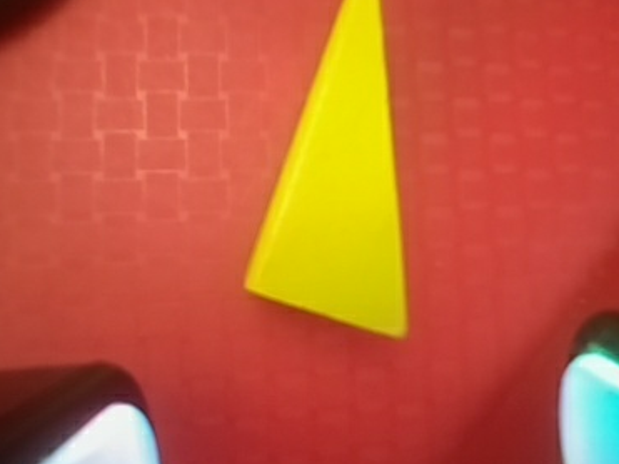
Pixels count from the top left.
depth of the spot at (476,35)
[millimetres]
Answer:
120 mm.
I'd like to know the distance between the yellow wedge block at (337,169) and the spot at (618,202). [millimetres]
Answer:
75 mm.
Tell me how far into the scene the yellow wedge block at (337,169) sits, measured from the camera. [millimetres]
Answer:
88 mm.
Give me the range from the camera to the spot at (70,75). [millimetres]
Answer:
113 mm.
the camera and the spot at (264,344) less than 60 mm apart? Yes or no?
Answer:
No.
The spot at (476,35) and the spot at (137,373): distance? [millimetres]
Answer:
102 mm.
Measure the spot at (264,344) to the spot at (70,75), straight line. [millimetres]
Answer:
67 mm.
